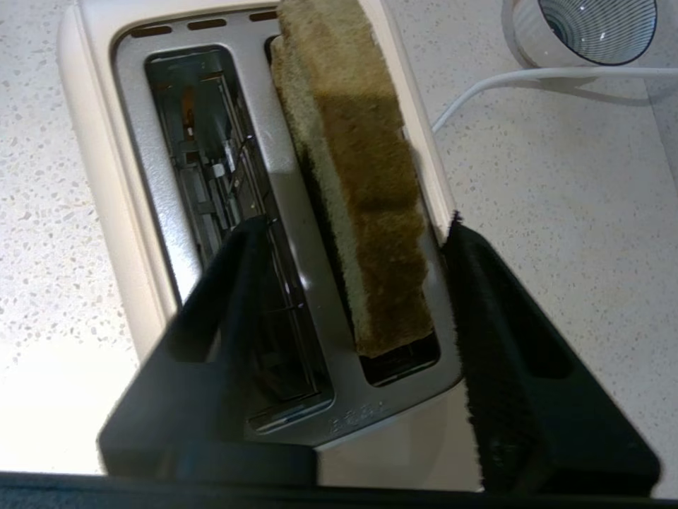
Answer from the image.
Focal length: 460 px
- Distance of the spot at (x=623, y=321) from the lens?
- 16.4 inches
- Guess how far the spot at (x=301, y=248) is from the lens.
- 6.1 inches
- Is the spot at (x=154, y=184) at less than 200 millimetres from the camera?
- yes
